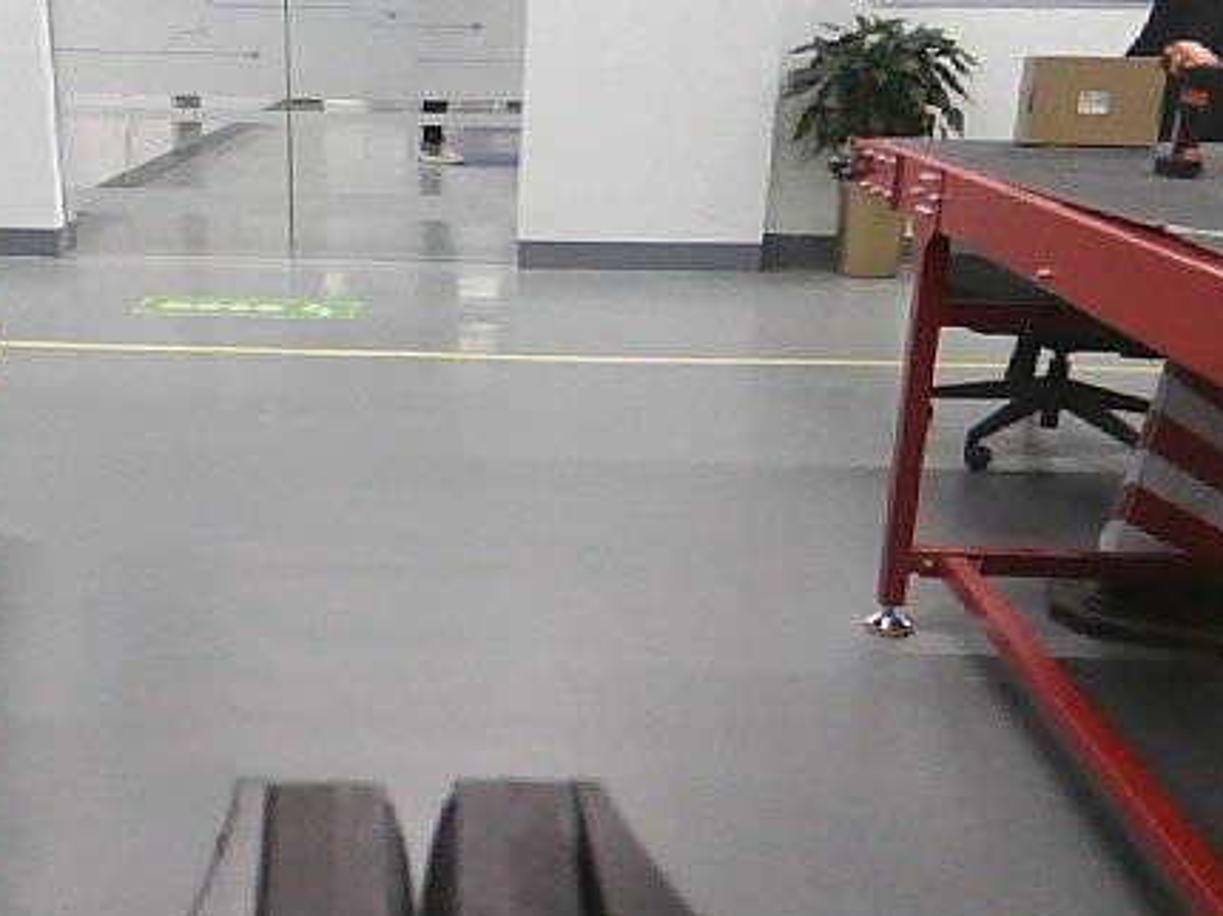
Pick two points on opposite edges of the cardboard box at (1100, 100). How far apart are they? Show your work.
Real size: about 24.9 cm
Edges: (1020, 98), (1159, 102)
Size in pixels = sqrt((1159 - 1020)^2 + (102 - 98)^2) = 139 px
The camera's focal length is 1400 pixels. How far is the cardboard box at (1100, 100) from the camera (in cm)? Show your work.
Distance = focal length * real size / size in pixels = 1400 * 24.9 / 139 = 250.8 cm
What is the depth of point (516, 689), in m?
2.19
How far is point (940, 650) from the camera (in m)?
2.33
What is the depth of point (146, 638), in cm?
236.5
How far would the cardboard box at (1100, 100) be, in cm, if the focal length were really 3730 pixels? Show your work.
Distance = focal length * real size / size in pixels = 3730 * 24.9 / 139 = 668.2 cm
